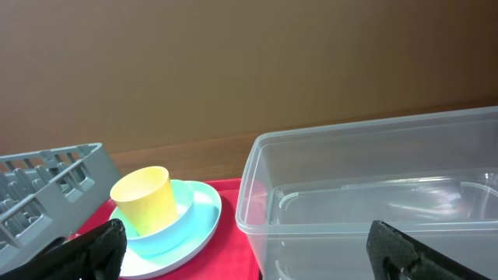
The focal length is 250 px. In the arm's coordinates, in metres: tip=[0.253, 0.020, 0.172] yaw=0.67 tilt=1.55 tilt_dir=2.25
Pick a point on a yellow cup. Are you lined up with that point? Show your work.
Yellow cup: at (148, 197)
Spot straight below the gripper: below the picture
Offset right in the picture ≈ -0.141 m
Offset up in the picture ≈ 0.169 m
Picture right, in the arm's axes = (cos(yaw), sin(yaw)) = (cos(0.67), sin(0.67)) = (0.784, 0.621)
Picture up, in the arm's axes = (-sin(yaw), cos(yaw)) = (-0.621, 0.784)
Move = offset right * picture right + offset up * picture up = -0.141 * (0.784, 0.621) + 0.169 * (-0.621, 0.784) = (-0.215, 0.045) m
Target = tip + move = (0.253, 0.020) + (-0.215, 0.045) = (0.038, 0.065) m
Length of the move = sqrt((-0.215)^2 + 0.045^2) = 0.220 m
Lined up (within 0.02 m)? 0.220 >= 0.02, so no
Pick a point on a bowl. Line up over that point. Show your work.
Bowl: at (152, 244)
Spot straight below the gripper: below the picture
Offset right in the picture ≈ -0.146 m
Offset up in the picture ≈ 0.145 m
Picture right, in the arm's axes = (cos(yaw), sin(yaw)) = (cos(0.67), sin(0.67)) = (0.784, 0.621)
Picture up, in the arm's axes = (-sin(yaw), cos(yaw)) = (-0.621, 0.784)
Move = offset right * picture right + offset up * picture up = -0.146 * (0.784, 0.621) + 0.145 * (-0.621, 0.784) = (-0.205, 0.023) m
Target = tip + move = (0.253, 0.020) + (-0.205, 0.023) = (0.048, 0.043) m
Length of the move = sqrt((-0.205)^2 + 0.023^2) = 0.206 m
Lined up already (within 0.02 m)? 0.206 >= 0.02, so no
